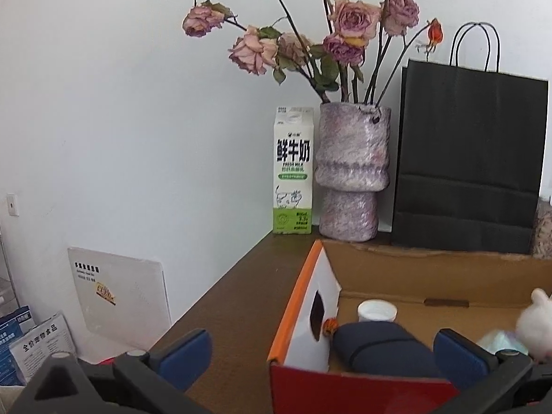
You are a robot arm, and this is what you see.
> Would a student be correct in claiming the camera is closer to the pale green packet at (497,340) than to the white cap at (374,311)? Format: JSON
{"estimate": "yes"}
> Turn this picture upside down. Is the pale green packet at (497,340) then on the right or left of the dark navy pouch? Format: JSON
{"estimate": "left"}
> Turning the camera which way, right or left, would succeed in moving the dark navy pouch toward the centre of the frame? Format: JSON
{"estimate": "right"}
